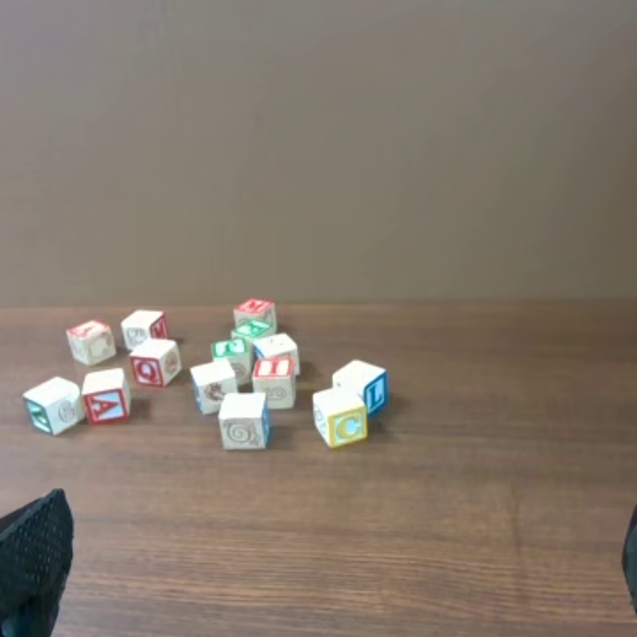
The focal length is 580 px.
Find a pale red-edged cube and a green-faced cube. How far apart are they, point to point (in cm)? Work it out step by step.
Pale red-edged cube: pixel (154, 356), depth ≈ 48.7 cm
Green-faced cube: pixel (230, 351), depth ≈ 48.5 cm
Gap across the image ≈ 6.5 cm
Depth gap = 48.7 − 48.5 = 0.2 cm
Total distance = √(gap across the image² + depth gap²) = √(6.5² + 0.2²) = 6.5 cm
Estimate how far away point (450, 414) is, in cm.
43.8
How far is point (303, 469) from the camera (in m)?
0.388
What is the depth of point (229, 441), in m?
0.406
